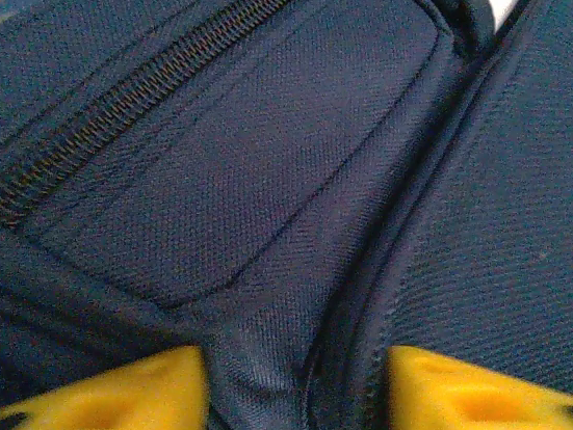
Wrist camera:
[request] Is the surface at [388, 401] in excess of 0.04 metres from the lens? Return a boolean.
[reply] true
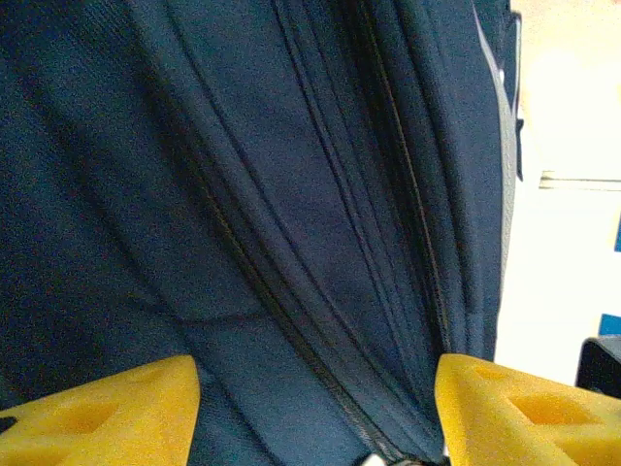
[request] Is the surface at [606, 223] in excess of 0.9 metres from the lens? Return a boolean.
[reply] false
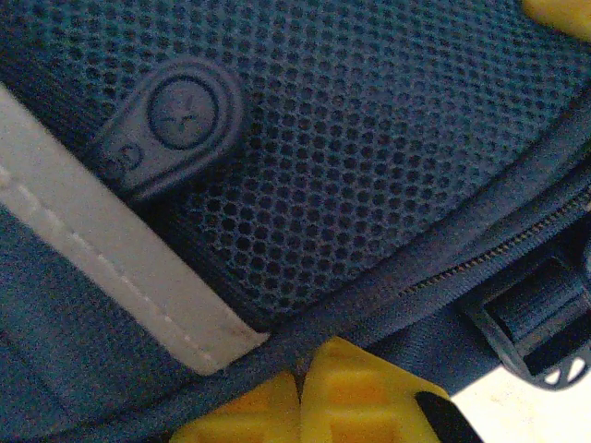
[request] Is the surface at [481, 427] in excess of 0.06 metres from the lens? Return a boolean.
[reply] true
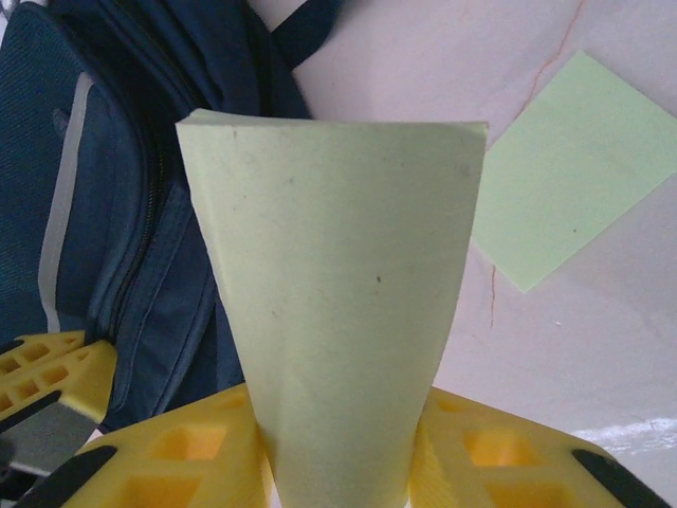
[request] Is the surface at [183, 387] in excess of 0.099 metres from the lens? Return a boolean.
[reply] true
